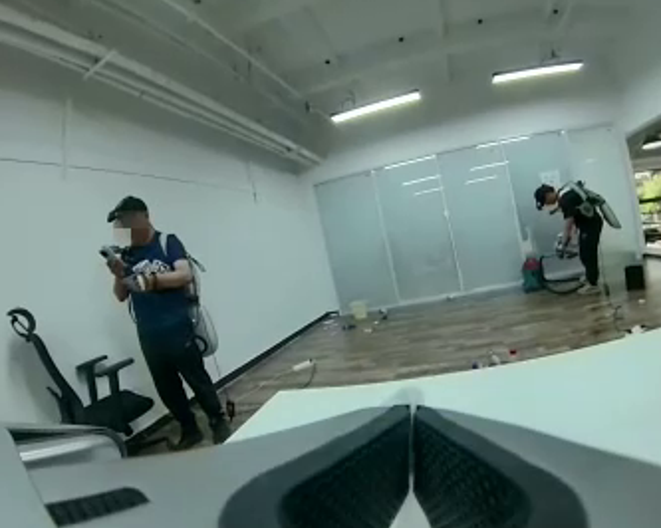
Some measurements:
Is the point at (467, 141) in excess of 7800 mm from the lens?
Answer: No.
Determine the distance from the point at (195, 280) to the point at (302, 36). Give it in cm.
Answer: About 312.8 cm apart.
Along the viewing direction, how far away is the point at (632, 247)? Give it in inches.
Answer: Roughly 125.6 in.
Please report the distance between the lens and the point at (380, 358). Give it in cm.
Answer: About 277.1 cm from the camera.
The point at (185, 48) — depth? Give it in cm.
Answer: That's 284.3 cm.
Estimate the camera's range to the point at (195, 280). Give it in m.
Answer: Around 2.120 m.
